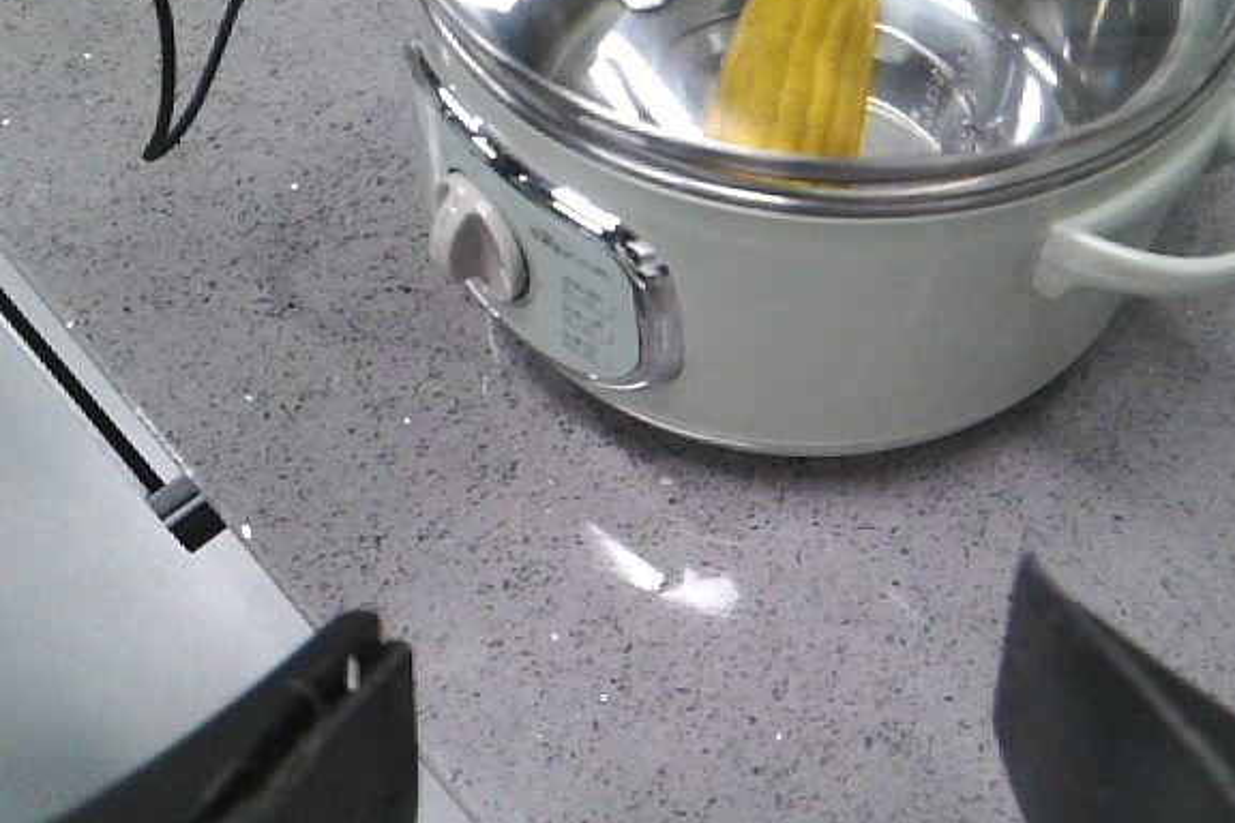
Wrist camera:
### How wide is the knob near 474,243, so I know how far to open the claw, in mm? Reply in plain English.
A grasp on the knob near 474,243 requires a jaw opening of about 35 mm.

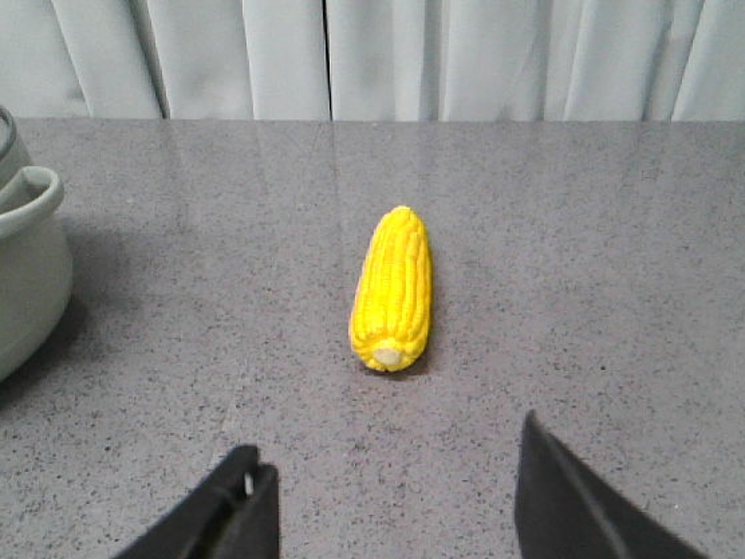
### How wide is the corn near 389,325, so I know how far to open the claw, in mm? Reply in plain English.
A grasp on the corn near 389,325 requires a jaw opening of about 50 mm.

